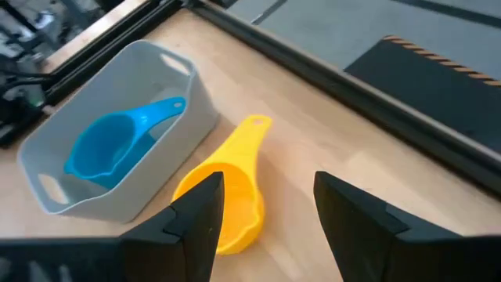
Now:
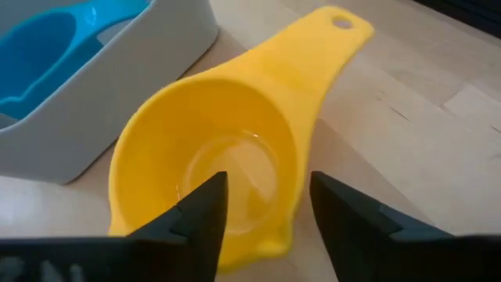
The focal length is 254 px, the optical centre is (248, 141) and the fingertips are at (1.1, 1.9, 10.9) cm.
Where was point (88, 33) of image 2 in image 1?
[143, 130]
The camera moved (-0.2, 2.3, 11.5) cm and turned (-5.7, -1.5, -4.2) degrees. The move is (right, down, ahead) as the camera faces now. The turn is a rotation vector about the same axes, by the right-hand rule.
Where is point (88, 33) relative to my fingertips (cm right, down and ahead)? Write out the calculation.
Same point in image 1: (143, 130)
Lens distortion: small
With the camera's turn undone = (143, 130) rotated by (5.7, 1.5, 4.2) degrees = (152, 97)
Parallax in x = 152 - 88 = 64 px
Pixels from centre = 152 - 248 = -96 px
Depth = (focal length · move right - pixels from centre · move ahead) / parallax = (254 · (-0.2) - (-96) · 11.5) / 64 = (-50.8 - (-1104)) / 64 = 1053.2 / 64 = 16.5 cm
Right of the camera ≈ -10.6 cm
Down from the camera ≈ -7.0 cm
Offset = (right, down, depth) - fingertips = (-10.6, -7.0, 16.5) - (1.1, 1.9, 10.9) = (-11.7, -8.9, 5.6) cm
Between the fingers? no
